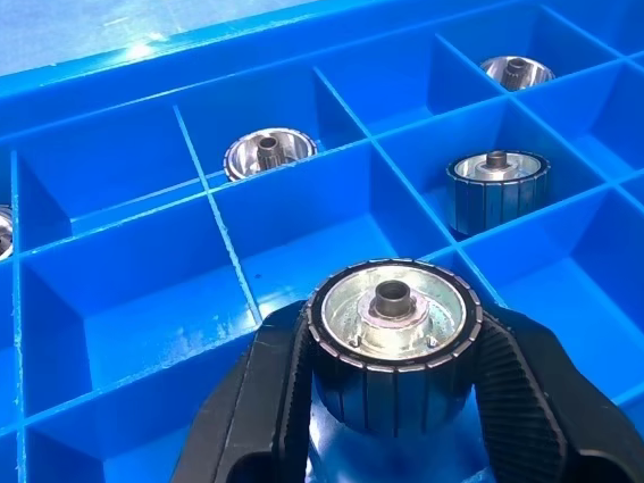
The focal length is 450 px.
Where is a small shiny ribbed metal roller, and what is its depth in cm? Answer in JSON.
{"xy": [393, 322], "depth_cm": 8.6}
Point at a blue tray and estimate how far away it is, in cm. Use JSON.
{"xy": [148, 267], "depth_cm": 14.7}
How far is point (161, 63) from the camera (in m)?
0.15
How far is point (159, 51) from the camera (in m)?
0.15
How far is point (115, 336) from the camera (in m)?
0.15
